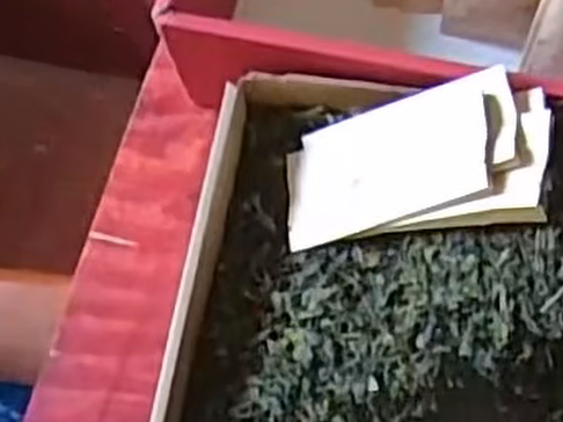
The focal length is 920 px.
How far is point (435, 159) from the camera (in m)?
0.421
